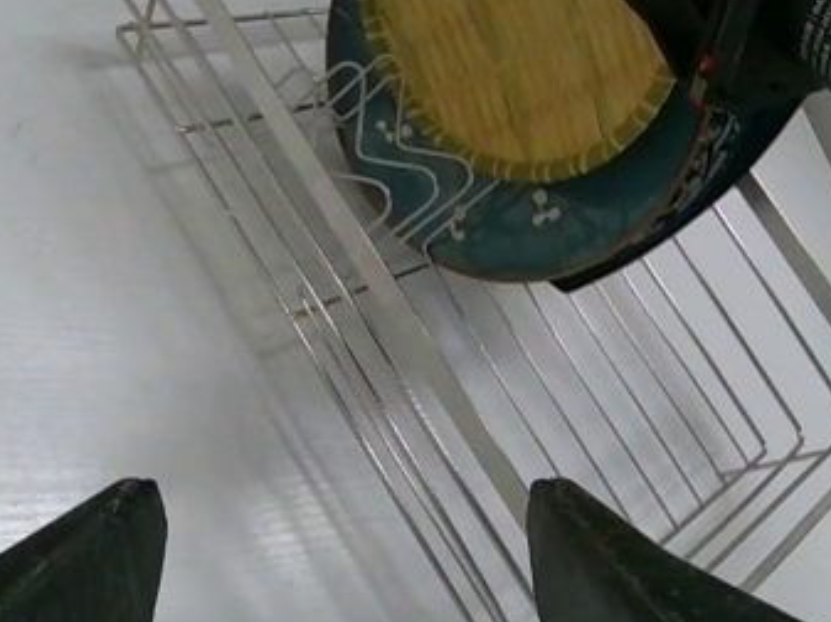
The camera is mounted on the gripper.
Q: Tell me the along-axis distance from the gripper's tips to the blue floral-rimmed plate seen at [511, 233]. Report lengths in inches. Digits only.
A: 10.8
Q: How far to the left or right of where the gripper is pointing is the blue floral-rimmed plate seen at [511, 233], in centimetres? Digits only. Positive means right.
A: +7.1
